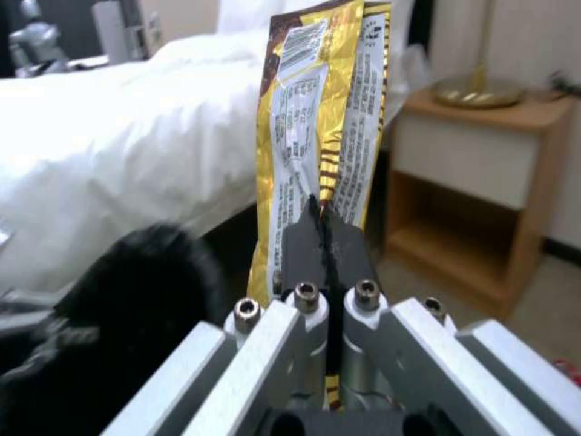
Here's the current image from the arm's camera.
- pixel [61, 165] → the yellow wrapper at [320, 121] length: 19.1 inches
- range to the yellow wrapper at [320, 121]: 6.5 inches
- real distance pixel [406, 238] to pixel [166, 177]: 33.0 inches
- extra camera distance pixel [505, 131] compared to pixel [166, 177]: 5.7 inches
